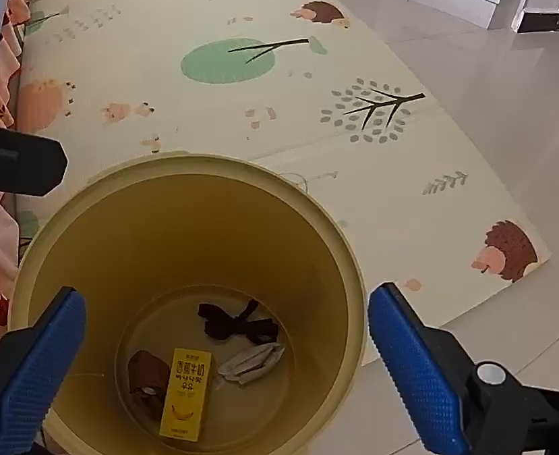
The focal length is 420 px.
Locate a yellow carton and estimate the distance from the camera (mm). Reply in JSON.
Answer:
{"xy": [187, 392], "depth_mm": 471}

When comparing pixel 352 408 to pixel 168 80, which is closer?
pixel 352 408

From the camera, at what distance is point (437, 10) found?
1.09 m

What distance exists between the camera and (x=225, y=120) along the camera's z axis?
0.76m

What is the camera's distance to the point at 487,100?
88.2 centimetres

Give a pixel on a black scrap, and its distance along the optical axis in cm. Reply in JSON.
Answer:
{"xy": [237, 321], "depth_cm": 55.2}

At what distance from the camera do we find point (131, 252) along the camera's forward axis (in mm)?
435

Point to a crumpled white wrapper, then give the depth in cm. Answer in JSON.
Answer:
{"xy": [253, 360], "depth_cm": 50.9}

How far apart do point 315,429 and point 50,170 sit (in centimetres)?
23.5

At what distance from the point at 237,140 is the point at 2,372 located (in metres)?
0.69

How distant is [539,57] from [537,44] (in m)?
0.09

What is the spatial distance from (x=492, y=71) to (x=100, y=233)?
3.379 ft

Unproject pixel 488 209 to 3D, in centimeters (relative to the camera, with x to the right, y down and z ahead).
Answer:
(39.0, -2.3, 70.2)

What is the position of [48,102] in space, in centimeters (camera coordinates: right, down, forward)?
(-48.6, -25.8, 75.3)

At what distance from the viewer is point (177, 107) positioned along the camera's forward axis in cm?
76.8

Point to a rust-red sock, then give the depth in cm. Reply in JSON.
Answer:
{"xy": [147, 372], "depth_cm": 48.1}

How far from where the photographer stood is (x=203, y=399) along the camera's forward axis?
0.47 meters

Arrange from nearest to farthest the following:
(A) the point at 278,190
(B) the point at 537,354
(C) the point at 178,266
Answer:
1. (A) the point at 278,190
2. (C) the point at 178,266
3. (B) the point at 537,354

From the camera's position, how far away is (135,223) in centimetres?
40.4

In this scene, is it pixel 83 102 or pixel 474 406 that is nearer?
pixel 474 406

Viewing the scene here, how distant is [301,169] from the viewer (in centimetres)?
71.5
